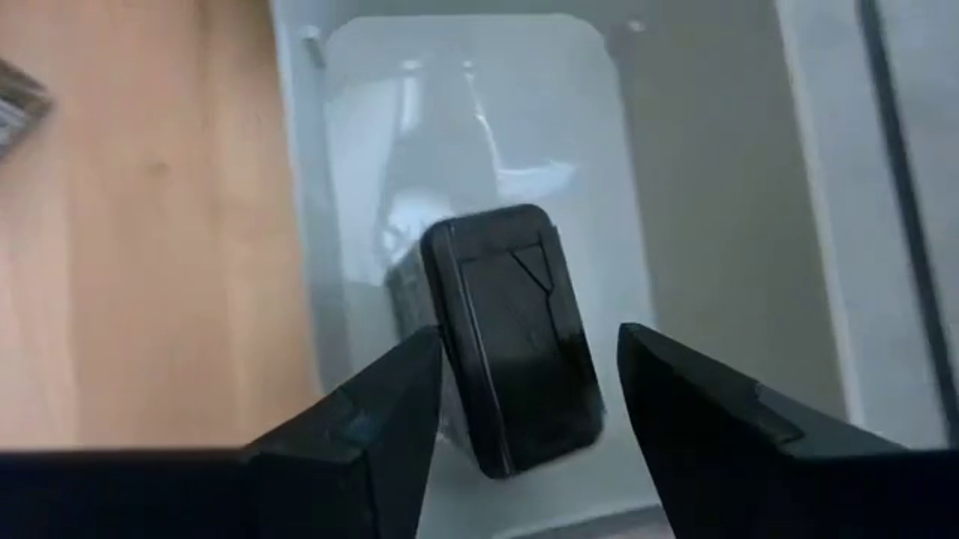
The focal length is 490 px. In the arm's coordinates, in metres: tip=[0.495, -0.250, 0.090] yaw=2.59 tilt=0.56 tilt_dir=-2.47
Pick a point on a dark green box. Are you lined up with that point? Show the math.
Dark green box: pixel (510, 337)
Going straight down, the gripper lands at: (526, 351)
Error right in the image ≈ -0.004 m
Error up in the image ≈ 0.003 m
Image right, in the arm's axes = (cos(yaw), sin(yaw)) = (cos(2.59), sin(2.59)) = (-0.852, 0.524)
Image up, in the arm's axes = (-sin(yaw), cos(yaw)) = (-0.524, -0.852)
Move = error right × image right + error up × image up = -0.004 × (-0.852, 0.524) + 0.003 × (-0.524, -0.852) = (0.002, -0.005) m
Target = tip + move = (0.495, -0.250) + (0.002, -0.005) = (0.497, -0.255) m
Distance to move = √(0.002² + (-0.005)²) = 0.005 m
Lined up (within 0.02 m)? 0.005 < 0.02, so yes
